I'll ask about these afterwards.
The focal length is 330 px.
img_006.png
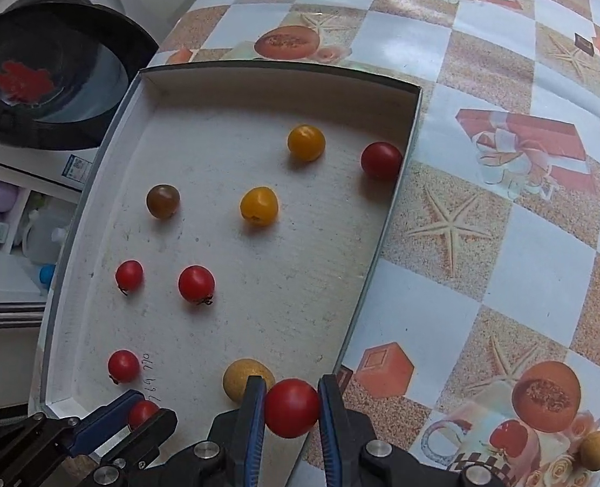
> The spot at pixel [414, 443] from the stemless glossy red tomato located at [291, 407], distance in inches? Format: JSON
{"estimate_in": 4.0}
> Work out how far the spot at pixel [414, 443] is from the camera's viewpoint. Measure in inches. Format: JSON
{"estimate_in": 6.0}
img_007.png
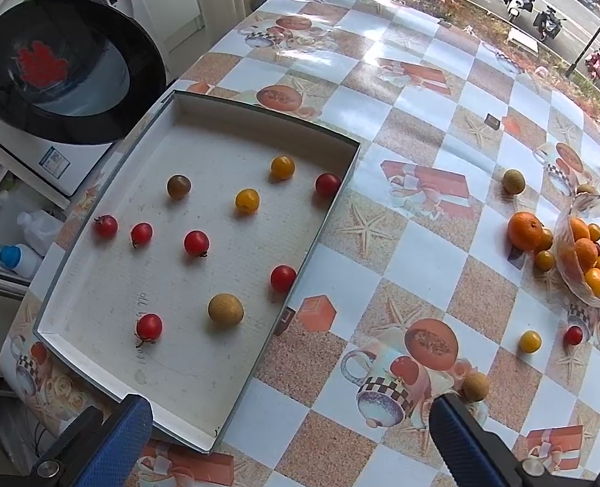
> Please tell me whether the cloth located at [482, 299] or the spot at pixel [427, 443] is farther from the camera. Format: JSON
{"estimate": "cloth located at [482, 299]"}
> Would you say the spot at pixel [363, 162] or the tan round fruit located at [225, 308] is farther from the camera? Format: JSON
{"estimate": "spot at pixel [363, 162]"}
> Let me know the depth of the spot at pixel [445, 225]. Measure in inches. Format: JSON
{"estimate_in": 11.7}
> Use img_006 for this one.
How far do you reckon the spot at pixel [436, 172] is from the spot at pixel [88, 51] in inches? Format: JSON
{"estimate_in": 37.0}
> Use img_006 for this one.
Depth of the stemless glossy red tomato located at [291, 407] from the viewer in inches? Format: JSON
{"estimate_in": 3.9}
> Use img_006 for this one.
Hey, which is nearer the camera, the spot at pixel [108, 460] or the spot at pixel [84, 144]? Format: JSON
{"estimate": "spot at pixel [108, 460]"}
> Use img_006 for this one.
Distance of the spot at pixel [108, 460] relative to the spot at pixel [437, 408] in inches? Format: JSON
{"estimate_in": 6.9}
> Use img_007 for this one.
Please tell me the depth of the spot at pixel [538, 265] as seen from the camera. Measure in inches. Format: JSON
{"estimate_in": 11.0}
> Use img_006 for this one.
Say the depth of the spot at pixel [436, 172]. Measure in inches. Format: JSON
{"estimate_in": 7.1}
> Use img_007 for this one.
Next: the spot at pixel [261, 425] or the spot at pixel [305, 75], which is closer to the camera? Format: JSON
{"estimate": "spot at pixel [261, 425]"}
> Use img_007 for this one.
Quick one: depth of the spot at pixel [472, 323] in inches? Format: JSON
{"estimate_in": 10.4}
